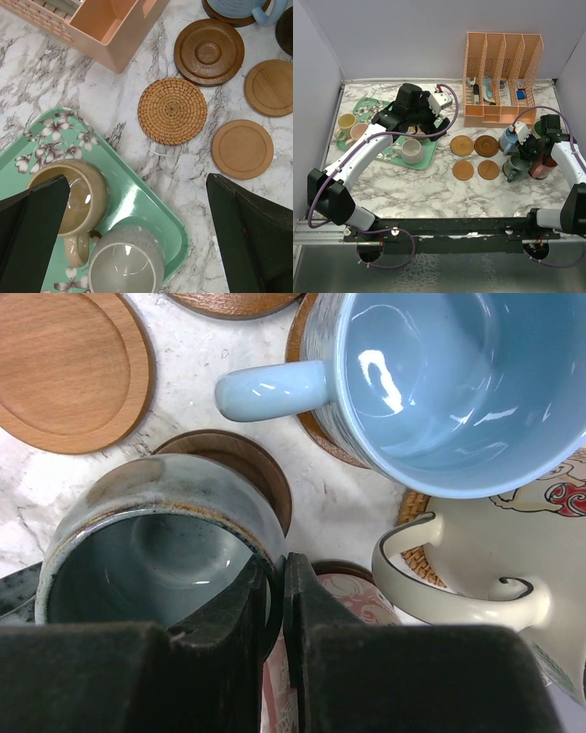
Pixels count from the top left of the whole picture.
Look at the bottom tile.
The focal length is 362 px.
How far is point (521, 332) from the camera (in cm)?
15.0
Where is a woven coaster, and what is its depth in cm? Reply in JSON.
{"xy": [412, 513], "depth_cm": 21.7}
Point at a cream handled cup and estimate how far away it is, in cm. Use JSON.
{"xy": [513, 541], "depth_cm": 15.0}
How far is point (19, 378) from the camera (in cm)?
17.5
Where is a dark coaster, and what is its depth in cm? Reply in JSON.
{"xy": [243, 463], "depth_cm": 19.7}
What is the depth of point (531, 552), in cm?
14.0
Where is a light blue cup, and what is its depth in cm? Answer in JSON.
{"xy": [458, 376], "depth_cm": 18.1}
